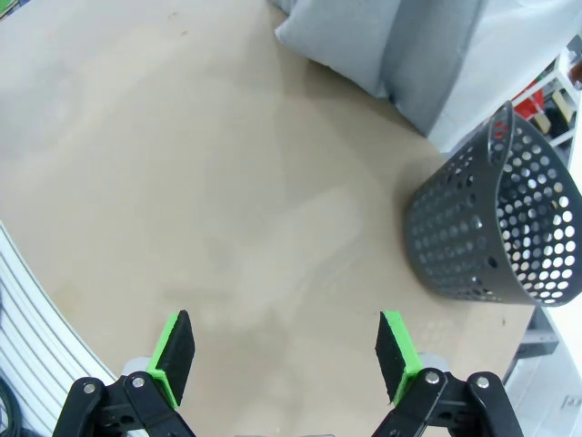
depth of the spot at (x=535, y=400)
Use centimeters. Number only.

112

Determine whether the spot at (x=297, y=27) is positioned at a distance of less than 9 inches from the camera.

No.

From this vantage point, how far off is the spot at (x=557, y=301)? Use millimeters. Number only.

310

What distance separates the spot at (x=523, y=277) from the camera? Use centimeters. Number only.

42

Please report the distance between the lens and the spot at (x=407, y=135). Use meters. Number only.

0.52

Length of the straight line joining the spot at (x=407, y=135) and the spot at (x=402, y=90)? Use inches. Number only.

3

